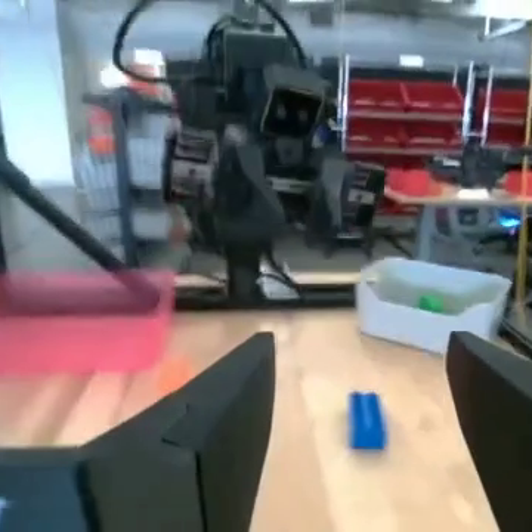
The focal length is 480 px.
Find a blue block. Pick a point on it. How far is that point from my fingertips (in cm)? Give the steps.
Where the fingertips would meet: pixel (362, 349), depth ≈ 10.9 cm
Blue block: pixel (367, 423), depth ≈ 43.4 cm
Ahead = object depth - fingertip depth = 43.4 - 10.9 = 32.5 cm
Right of the fingertips ≈ 3.6 cm
Down from the fingertips ≈ 12.3 cm
Total distance = √(ahead² + right² + down²) = √(32.5² + 3.6² + 12.3²) = 34.9 cm
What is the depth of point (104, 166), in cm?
252.8
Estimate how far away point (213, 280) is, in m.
0.803
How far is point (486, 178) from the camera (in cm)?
281.9
